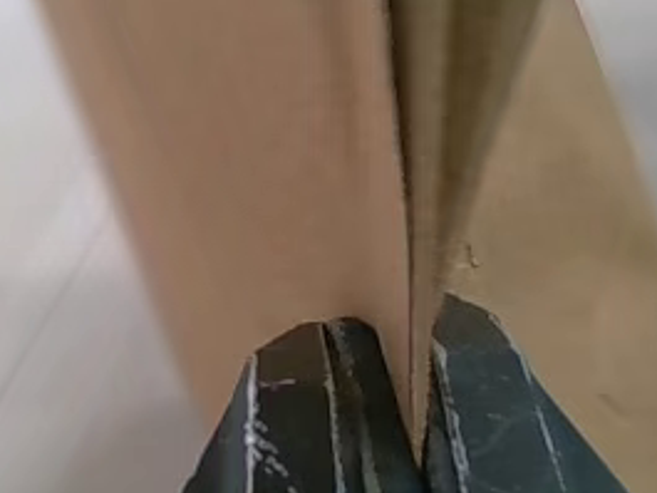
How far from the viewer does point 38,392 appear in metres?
0.272

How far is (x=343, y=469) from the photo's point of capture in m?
0.065

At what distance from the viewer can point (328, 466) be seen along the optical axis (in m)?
0.065

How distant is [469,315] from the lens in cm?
7.5

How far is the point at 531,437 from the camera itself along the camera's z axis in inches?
2.64

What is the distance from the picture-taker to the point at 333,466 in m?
0.065

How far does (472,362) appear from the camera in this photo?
0.236 feet

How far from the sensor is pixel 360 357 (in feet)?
0.242
